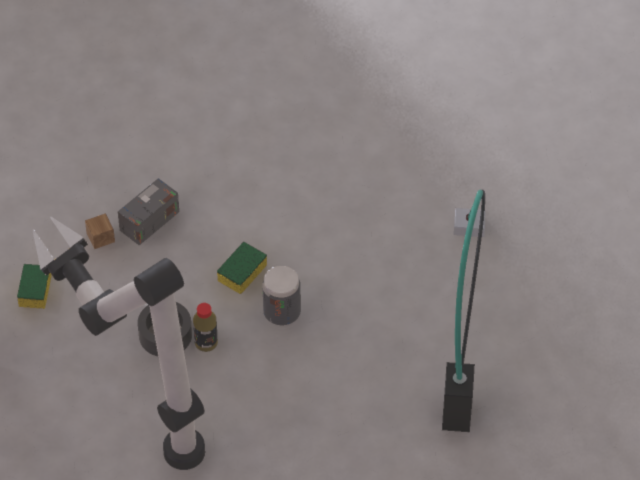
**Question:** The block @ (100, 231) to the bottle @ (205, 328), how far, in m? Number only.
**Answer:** 0.36

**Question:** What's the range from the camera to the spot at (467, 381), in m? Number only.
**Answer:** 4.92

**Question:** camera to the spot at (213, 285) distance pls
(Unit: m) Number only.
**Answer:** 5.22

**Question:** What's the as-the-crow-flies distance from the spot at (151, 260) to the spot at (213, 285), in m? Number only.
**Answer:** 0.15

